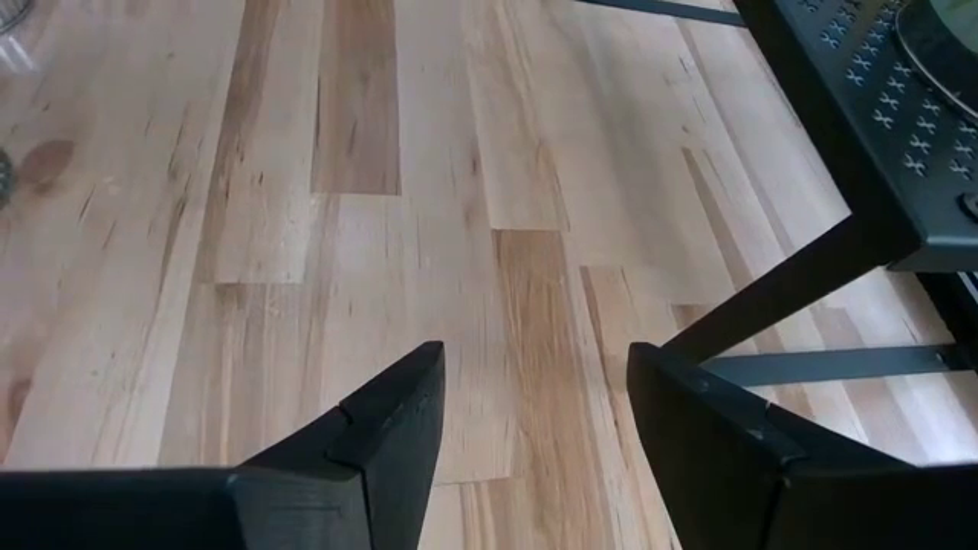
The leg seen at <844, 252> sits on which side of the fingers, left or right?
right

Per the end effector's camera, does it need to go up or down to point at the leg seen at <844, 252>?
up

